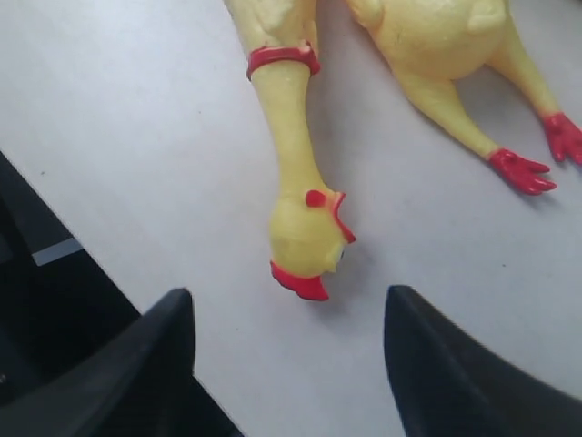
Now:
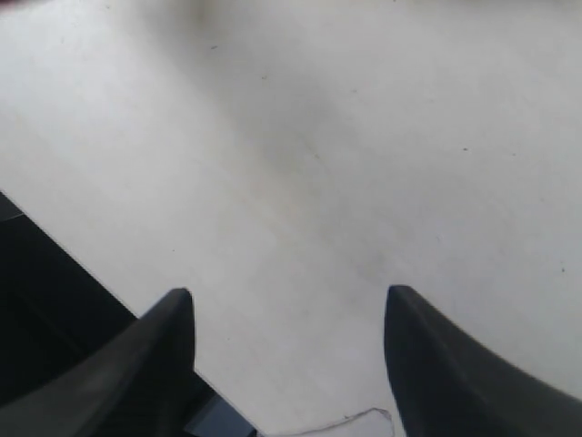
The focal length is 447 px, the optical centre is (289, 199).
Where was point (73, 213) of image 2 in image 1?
[155, 288]
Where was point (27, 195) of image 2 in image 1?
[119, 269]
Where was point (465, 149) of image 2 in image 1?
[503, 265]
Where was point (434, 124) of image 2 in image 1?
[476, 239]
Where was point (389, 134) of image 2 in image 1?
[434, 244]
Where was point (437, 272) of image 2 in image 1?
hidden
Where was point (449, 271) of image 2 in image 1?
hidden
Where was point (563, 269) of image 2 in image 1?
out of view
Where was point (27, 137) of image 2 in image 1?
[123, 219]
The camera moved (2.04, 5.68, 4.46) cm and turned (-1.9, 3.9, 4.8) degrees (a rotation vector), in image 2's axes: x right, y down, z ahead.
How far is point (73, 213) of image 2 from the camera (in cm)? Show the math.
Same point in image 1: (155, 288)
Lens distortion: small
Corrected for the turn = (155, 288) rotated by (1.9, -3.9, -4.8) degrees = (130, 287)
Shift in y = 287 − 213 = 74 px
Pixels from centre = 287 − 199 = 88 px
Depth = (focal length × move down − pixels from centre × move ahead) ÷ shift = (447 × 5.68 − 88 × 4.46) ÷ 74 = (2538.96 − 392.48) ÷ 74 = 2146.48 ÷ 74 = 29.0 cm
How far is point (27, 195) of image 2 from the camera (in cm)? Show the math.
Same point in image 1: (119, 269)
Lens distortion: small
Corrected for the turn = (119, 269) rotated by (1.9, -3.9, -4.8) degrees = (90, 271)
Shift in y = 271 − 195 = 76 px
Pixels from centre = 271 − 199 = 72 px
Depth = (focal length × move down − pixels from centre × move ahead) ÷ shift = (447 × 5.68 − 72 × 4.46) ÷ 76 = (2538.96 − 321.12) ÷ 76 = 2217.84 ÷ 76 = 29.2 cm
